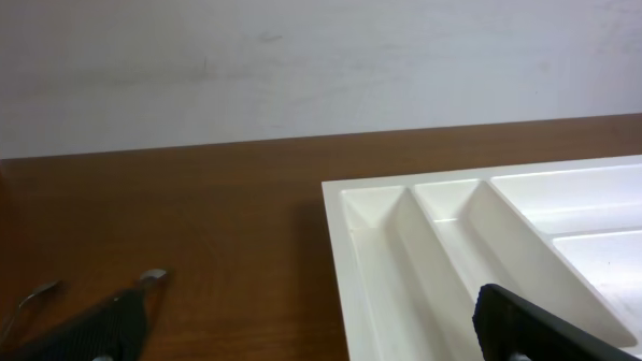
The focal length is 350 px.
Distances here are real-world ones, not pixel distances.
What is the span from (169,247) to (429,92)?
1.525 ft

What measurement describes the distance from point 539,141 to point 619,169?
0.572 ft

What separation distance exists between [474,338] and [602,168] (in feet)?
0.879

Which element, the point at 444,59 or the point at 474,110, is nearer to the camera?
the point at 444,59

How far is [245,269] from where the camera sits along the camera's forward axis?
341 millimetres

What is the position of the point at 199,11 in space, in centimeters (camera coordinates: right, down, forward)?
(-18.0, -25.0, 50.9)

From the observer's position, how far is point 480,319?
0.094 metres

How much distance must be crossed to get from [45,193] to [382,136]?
516 mm

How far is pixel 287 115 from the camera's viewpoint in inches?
23.27

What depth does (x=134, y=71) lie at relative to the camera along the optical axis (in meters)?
0.539

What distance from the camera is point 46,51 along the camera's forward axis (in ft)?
1.697

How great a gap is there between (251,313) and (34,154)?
21.60 inches

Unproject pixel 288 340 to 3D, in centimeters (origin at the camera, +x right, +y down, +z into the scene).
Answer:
(-2.6, 12.5, 27.2)

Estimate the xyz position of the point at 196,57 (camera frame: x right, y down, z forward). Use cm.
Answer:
(-19.5, -19.2, 53.7)

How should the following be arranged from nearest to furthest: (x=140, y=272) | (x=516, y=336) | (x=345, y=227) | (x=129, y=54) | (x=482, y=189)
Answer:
(x=516, y=336)
(x=345, y=227)
(x=140, y=272)
(x=482, y=189)
(x=129, y=54)

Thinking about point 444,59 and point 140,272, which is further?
point 444,59

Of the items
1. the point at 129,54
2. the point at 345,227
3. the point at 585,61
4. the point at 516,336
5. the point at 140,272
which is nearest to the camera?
the point at 516,336

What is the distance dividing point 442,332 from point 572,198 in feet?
0.799

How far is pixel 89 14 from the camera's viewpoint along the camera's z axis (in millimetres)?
500

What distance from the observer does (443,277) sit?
11.67 inches

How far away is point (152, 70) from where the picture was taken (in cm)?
54.1

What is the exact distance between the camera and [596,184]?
0.390 m
